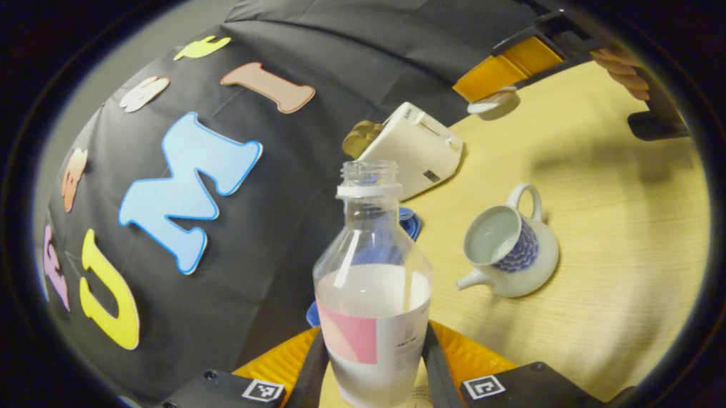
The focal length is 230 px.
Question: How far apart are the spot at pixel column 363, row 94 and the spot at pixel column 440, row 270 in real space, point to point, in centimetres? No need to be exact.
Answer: about 60 centimetres

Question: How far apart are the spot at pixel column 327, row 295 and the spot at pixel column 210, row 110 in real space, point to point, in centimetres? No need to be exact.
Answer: about 66 centimetres

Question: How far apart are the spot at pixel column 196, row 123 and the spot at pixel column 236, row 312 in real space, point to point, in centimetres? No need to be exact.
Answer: about 55 centimetres

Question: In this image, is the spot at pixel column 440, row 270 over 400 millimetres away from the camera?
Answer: no

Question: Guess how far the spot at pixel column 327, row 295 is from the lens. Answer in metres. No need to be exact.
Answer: about 0.09 metres

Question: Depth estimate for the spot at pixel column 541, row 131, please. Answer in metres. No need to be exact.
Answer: about 0.25 metres

